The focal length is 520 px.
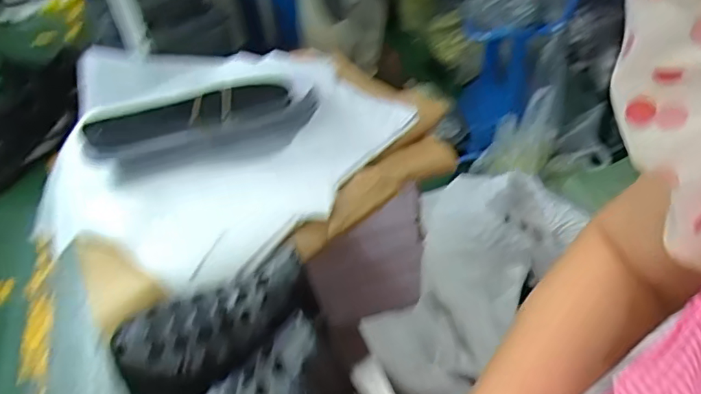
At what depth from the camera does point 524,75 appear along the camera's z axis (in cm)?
181.7

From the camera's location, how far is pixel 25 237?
1024 mm

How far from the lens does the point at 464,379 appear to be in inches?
34.92

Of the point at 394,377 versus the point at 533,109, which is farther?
the point at 533,109

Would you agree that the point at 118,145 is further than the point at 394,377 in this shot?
No

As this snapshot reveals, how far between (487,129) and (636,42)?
170.2 centimetres

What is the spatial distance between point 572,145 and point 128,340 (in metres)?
1.54

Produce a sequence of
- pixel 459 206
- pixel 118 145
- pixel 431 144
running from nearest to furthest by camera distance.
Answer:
pixel 118 145 → pixel 431 144 → pixel 459 206

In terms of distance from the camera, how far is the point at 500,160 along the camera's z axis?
1667mm

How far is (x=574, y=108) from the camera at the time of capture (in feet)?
6.08

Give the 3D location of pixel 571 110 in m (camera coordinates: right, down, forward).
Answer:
(0.791, -0.310, 1.854)

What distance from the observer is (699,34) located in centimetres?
18.7

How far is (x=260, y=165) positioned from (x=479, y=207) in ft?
2.33

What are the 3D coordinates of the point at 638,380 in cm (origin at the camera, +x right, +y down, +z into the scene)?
(14.7, 9.3, 26.4)

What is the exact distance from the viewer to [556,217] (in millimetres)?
1227

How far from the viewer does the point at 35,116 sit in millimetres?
1065

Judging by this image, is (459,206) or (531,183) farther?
(531,183)

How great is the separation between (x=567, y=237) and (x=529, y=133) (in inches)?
17.61

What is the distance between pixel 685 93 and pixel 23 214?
110.8 centimetres

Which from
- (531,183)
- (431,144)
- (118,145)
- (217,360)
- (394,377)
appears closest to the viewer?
(217,360)

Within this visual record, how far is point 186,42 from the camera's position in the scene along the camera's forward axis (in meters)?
1.11

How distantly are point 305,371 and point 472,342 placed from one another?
29.29 inches

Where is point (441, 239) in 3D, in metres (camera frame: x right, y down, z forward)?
(0.189, 0.089, 1.080)
